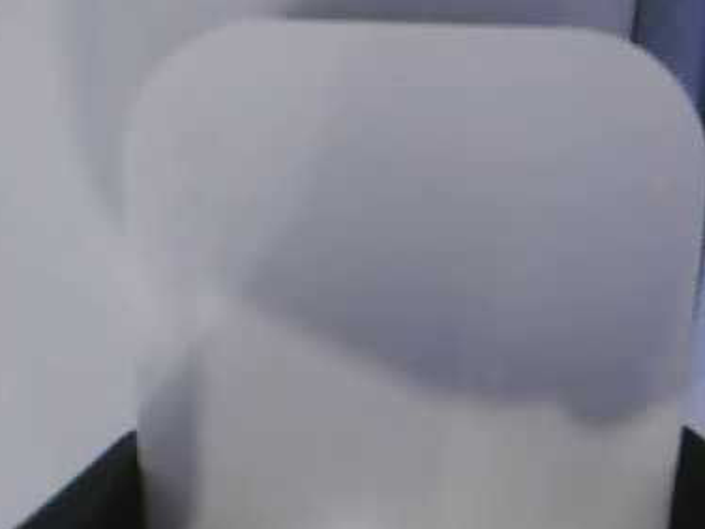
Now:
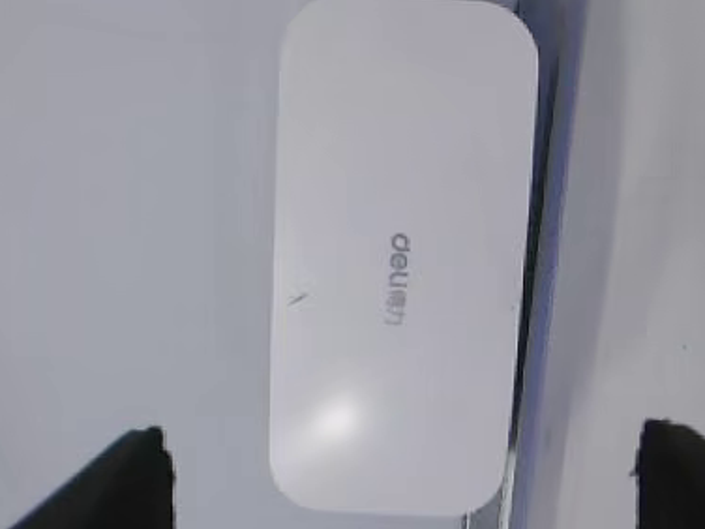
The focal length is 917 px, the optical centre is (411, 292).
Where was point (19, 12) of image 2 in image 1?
out of view
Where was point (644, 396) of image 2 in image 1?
out of view
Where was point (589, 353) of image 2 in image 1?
out of view
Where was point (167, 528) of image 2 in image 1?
on the gripper
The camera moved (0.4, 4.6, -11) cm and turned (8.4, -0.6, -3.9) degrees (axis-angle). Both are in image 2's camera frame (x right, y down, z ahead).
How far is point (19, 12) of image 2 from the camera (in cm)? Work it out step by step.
Same point in image 1: out of view, so can't triangulate
Depth: about 23.9 cm
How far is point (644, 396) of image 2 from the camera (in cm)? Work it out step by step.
Same point in image 1: out of view, so can't triangulate
Depth: about 26.9 cm
